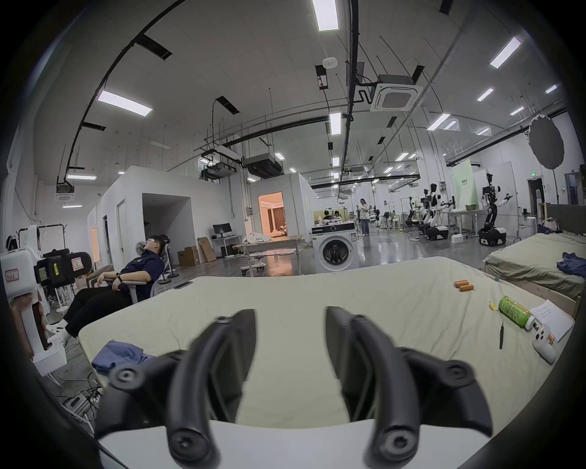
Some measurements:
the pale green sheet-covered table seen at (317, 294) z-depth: 2.7 ft.
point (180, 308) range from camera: 2.4 ft.
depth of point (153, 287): 4.2 ft.
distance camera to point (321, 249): 7.5 ft.
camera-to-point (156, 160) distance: 21.9 ft.
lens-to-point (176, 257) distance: 18.4 ft.
